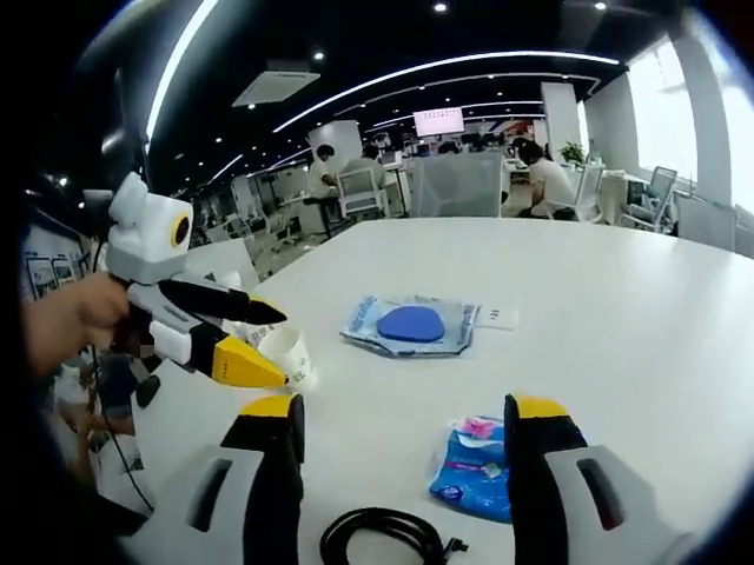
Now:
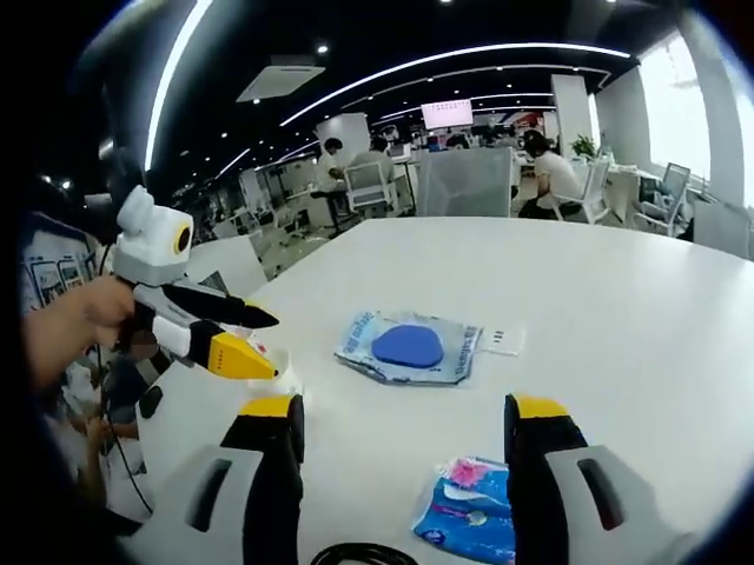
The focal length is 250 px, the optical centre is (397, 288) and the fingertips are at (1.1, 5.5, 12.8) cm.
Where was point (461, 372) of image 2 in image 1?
[463, 343]
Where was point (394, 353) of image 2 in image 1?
[397, 330]
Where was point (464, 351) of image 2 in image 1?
[464, 325]
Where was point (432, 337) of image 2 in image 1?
[433, 315]
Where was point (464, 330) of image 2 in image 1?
[463, 308]
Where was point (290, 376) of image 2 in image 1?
[299, 347]
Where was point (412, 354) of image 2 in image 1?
[415, 331]
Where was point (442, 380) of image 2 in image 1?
[445, 351]
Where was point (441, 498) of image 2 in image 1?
[456, 451]
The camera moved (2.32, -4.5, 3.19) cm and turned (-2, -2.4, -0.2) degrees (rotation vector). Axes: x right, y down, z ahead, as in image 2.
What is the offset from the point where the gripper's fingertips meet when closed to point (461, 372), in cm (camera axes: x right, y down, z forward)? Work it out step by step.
Match in image 1: (463, 343)
Lens distortion: too large to triangulate
Depth by eye ≈ 31.6 cm
Right of the camera ≈ 8.7 cm
Down from the camera ≈ 11.4 cm
Offset = (right, down, depth) - fingertips = (8.7, 11.4, 31.6) - (1.1, 5.5, 12.8) = (7.6, 5.9, 18.8) cm
Between the fingers? no
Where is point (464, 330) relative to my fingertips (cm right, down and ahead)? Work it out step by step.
Match in image 1: (463, 308)
Lens distortion: small
Without the rotation = (463, 308) rotated by (2, 2.4, 0.2) degrees = (474, 300)
Disparity in y = 300 - 330 = -30 px
Pixels from centre = 300 - 288 = 12 px
Depth = (focal length · move down - pixels from centre · move ahead) / disparity = (250 · (-4.5) - 12 · 3.19) / (-30) = (-1125 - 38.28) / (-30) = -1163.28 / (-30) = 38.8 cm
Right of the camera ≈ 10.8 cm
Down from the camera ≈ 6.8 cm
Offset = (right, down, depth) - fingertips = (10.8, 6.8, 38.8) - (1.1, 5.5, 12.8) = (9.7, 1.3, 26.0) cm
Between the fingers? no
